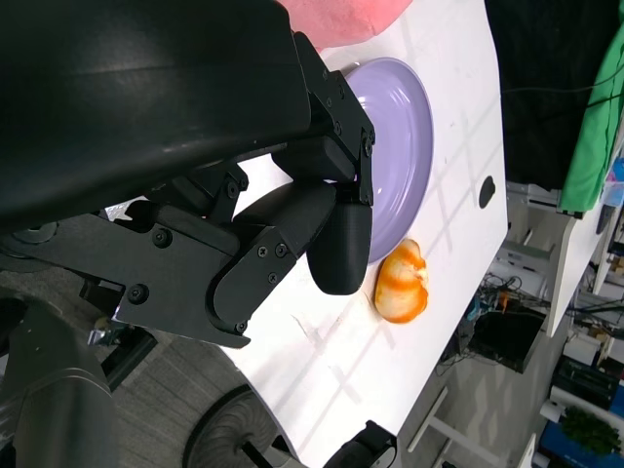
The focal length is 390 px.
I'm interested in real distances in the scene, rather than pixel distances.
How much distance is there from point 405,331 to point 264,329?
311 mm

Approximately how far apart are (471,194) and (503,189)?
165 millimetres

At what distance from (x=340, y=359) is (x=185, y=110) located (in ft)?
1.491

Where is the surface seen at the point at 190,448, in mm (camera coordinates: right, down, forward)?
(-428, 727, 1295)

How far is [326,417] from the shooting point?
49.2 centimetres

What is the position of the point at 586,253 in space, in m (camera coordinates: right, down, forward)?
(1.038, 0.077, 1.477)

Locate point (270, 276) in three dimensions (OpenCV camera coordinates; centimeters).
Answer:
(-1.3, 1.2, 10.7)

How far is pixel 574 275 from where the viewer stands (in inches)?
56.34

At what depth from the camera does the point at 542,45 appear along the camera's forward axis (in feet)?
2.615

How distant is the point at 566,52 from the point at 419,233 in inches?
22.09

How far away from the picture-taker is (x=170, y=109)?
63 mm

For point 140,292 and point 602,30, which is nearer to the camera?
point 140,292

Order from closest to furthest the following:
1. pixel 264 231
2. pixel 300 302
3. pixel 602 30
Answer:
pixel 264 231 < pixel 300 302 < pixel 602 30

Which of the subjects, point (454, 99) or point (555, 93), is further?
point (555, 93)

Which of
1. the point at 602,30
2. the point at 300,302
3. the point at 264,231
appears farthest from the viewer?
the point at 602,30

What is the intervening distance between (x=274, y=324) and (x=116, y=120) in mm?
330

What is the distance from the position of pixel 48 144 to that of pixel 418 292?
475mm

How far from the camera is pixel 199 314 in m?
0.093

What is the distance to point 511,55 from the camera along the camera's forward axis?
845 mm

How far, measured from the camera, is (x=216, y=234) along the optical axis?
0.096 m

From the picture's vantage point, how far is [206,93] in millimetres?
67

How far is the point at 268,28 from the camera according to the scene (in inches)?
3.11

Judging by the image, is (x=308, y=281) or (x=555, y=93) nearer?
(x=308, y=281)
